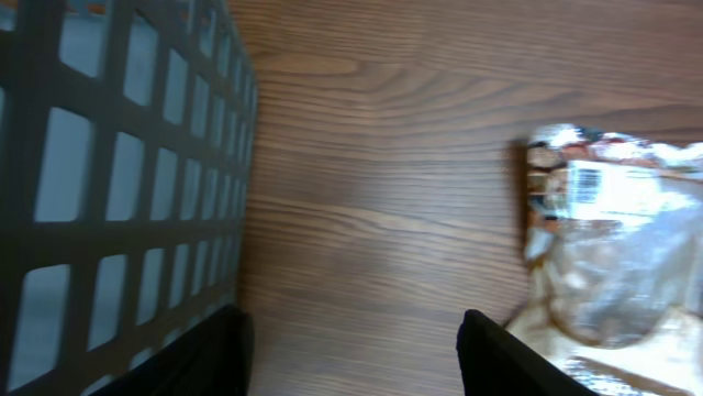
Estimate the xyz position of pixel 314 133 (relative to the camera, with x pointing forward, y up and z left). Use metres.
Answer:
(0.298, 0.055, 0.032)

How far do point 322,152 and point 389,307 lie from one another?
0.450 ft

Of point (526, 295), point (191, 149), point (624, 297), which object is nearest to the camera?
point (191, 149)

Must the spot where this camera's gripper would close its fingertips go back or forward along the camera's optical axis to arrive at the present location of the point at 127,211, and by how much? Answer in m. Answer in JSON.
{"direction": "forward", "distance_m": 0.018}

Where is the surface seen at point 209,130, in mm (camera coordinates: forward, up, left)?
(180, 35, 73)

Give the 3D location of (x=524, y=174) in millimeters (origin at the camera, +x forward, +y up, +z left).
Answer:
(288, 20, -139)

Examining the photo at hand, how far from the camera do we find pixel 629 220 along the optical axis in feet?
0.752

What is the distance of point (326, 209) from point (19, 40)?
0.739 ft

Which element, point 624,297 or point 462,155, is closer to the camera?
point 624,297

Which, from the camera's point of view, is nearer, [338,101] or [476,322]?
[476,322]

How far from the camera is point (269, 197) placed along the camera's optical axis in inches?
11.64

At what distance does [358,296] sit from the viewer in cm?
28.7

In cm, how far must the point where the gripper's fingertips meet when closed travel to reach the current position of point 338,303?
19.9

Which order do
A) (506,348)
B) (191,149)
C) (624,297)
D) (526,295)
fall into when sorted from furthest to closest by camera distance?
(526,295), (624,297), (191,149), (506,348)

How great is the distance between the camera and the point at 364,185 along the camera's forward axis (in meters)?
0.293

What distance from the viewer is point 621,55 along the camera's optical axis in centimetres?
29.1

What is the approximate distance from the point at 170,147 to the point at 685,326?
305 mm

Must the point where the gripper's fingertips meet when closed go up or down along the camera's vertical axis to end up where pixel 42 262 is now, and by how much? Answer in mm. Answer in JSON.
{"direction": "up", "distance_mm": 19}

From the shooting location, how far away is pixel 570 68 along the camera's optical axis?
29.2 centimetres

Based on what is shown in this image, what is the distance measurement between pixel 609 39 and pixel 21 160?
37.8 cm

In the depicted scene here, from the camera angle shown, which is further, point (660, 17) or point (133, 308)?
point (660, 17)

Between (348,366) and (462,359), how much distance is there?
0.214 m

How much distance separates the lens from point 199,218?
0.577ft

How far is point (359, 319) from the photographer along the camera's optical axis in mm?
286

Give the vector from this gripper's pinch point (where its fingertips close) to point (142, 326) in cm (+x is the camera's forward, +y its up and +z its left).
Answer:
(2.7, -1.0, 7.2)

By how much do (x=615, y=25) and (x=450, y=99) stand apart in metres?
0.150

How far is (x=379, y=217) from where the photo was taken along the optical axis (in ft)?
0.954
